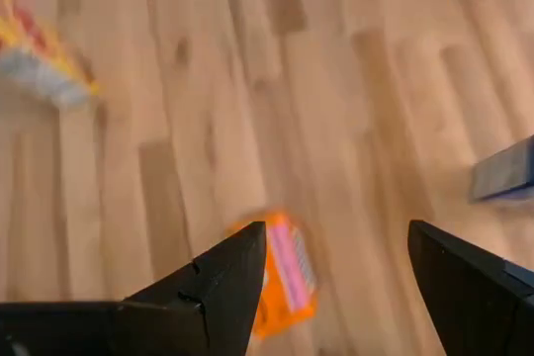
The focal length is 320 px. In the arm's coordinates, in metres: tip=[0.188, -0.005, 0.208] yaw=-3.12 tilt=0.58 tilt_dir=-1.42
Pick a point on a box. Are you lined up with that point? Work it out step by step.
Box: at (29, 57)
Spot straight below the gripper: (339, 243)
Error right in the picture: about -0.282 m
Error up in the picture: about 0.164 m
Picture right, in the arm's axes = (cos(yaw), sin(yaw)) = (cos(-3.12), sin(-3.12)) = (-1.000, -0.022)
Picture up, in the arm's axes = (-sin(yaw), cos(yaw)) = (0.022, -1.000)
Move = error right * picture right + error up * picture up = -0.282 * (-1.000, -0.022) + 0.164 * (0.022, -1.000) = (0.286, -0.158) m
Target = tip + move = (0.188, -0.005) + (0.286, -0.158) = (0.474, -0.163) m
Distance to move = sqrt(0.286^2 + (-0.158)^2) = 0.327 m
Lined up (within 0.02 m)? 0.327 >= 0.02, so no
